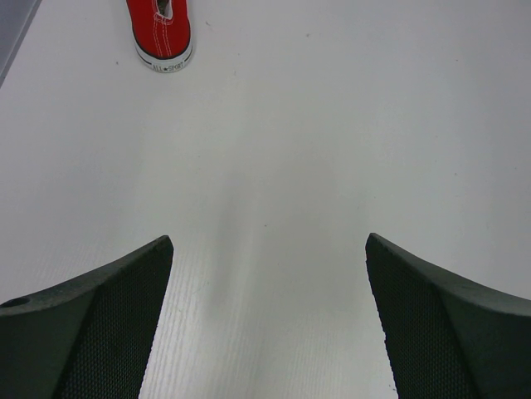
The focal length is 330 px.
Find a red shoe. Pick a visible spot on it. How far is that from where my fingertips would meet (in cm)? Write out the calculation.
Where the fingertips would meet: at (266, 241), depth ≈ 14.9 cm
Red shoe: at (163, 41), depth ≈ 34.4 cm
Forward = object depth - fingertip depth = 34.4 - 14.9 = 19.5 cm
Right of the fingertips ≈ -11.2 cm
Down from the fingertips ≈ -18.8 cm
Distance = √(forward² + right² + down²) = √(19.5² + (-11.2)² + (-18.8)²) = 29.3 cm
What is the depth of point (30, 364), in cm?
6.3
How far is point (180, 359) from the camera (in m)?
0.307
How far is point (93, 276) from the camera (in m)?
0.097
